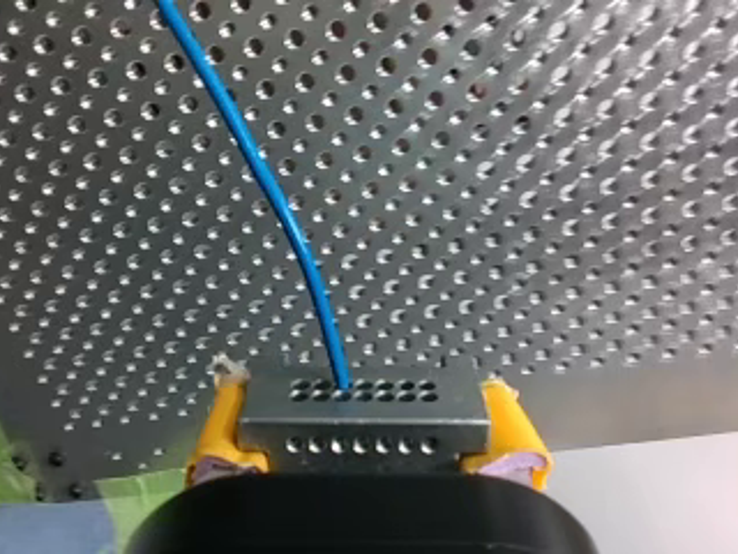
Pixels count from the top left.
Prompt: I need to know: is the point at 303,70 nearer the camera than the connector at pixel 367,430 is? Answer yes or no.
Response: no

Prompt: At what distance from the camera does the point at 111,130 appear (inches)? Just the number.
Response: 14.0

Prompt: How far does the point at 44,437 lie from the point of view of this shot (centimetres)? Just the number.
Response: 46.4

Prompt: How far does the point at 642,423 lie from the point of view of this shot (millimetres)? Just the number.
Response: 434

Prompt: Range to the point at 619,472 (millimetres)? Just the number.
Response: 457

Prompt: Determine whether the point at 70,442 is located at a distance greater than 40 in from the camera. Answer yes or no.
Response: no

